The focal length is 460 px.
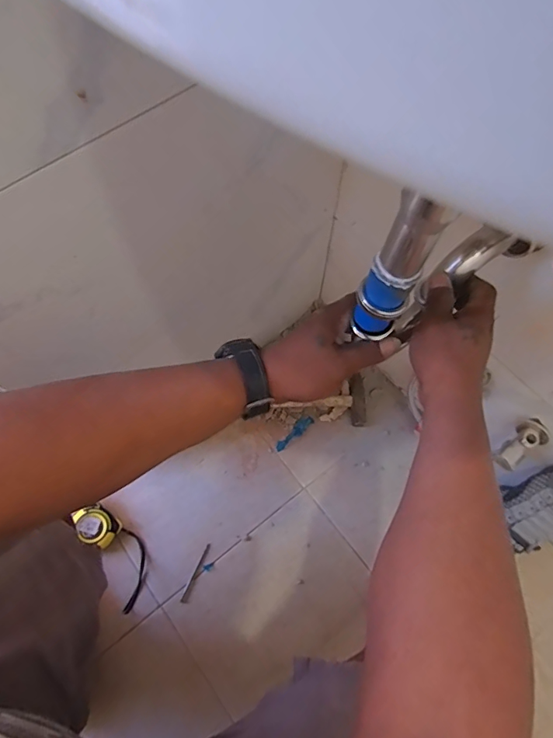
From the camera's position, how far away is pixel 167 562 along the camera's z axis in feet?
2.52

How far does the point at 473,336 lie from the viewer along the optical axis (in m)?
0.39

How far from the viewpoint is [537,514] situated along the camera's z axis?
2.067ft

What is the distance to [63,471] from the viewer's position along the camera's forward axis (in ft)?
1.03

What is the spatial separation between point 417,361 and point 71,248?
1.023 ft

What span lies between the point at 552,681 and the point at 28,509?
30.86 inches

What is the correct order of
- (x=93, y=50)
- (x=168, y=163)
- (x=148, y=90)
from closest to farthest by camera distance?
1. (x=93, y=50)
2. (x=148, y=90)
3. (x=168, y=163)

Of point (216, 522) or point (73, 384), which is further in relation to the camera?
point (216, 522)

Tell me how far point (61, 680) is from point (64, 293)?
0.36 meters

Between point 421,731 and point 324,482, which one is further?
point 324,482

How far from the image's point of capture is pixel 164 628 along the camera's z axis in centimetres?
74.2

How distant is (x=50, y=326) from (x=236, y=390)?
8.29 inches

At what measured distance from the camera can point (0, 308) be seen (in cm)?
39.4

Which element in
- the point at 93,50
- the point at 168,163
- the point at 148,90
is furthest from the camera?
the point at 168,163

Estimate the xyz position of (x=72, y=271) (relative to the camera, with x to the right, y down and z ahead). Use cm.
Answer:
(-18.4, -8.8, 41.8)

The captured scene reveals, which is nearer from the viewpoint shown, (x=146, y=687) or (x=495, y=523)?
(x=495, y=523)

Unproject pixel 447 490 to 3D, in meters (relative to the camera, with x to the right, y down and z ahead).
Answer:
(0.119, 0.084, 0.321)

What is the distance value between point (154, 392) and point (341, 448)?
55.4cm

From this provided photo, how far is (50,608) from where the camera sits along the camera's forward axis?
1.394ft

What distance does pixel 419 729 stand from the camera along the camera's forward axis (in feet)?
0.80

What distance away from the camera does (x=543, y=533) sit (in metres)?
0.64

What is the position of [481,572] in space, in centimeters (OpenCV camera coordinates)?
(12.4, 12.3, 28.0)

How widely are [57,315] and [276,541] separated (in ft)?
1.73
